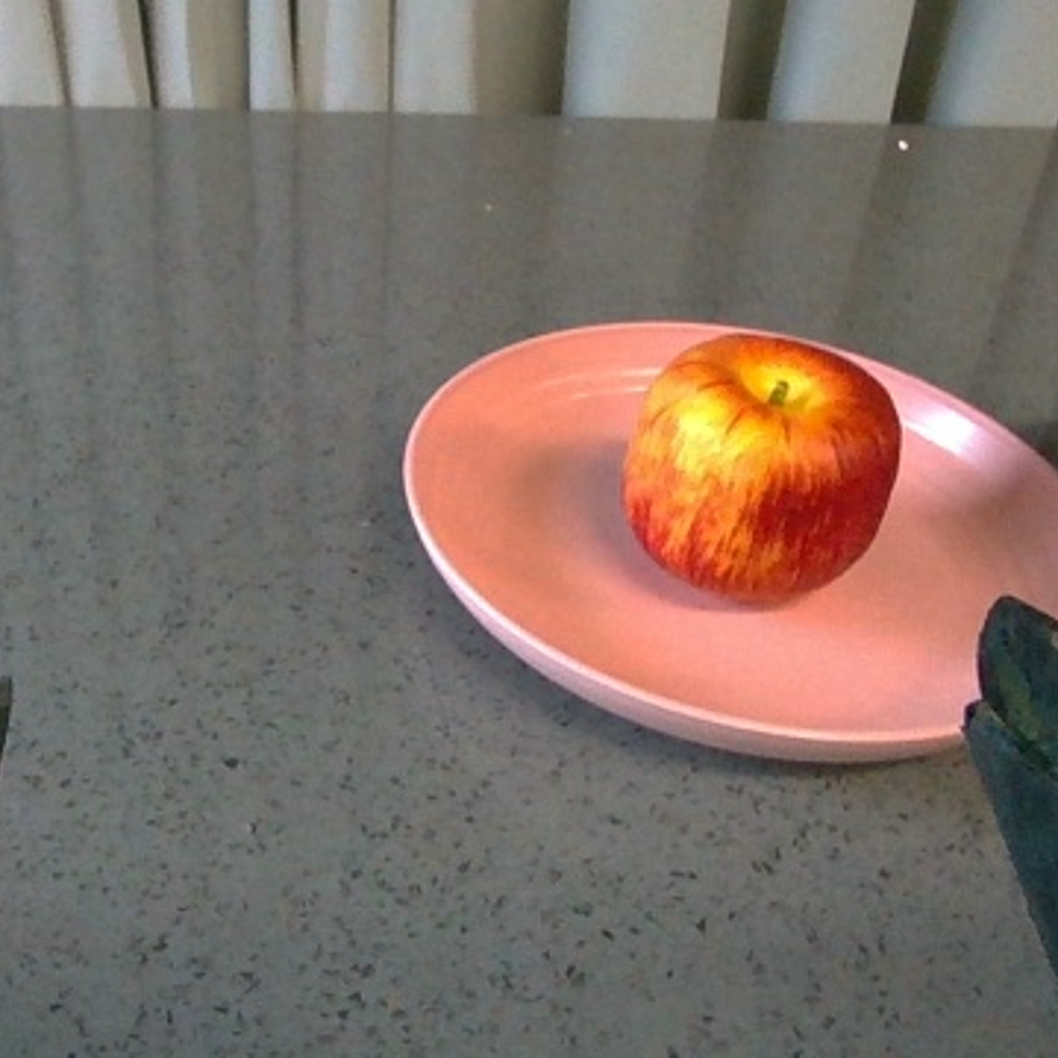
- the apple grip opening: 0.065 m.
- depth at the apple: 0.293 m.
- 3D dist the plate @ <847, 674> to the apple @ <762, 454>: 0.065 m.
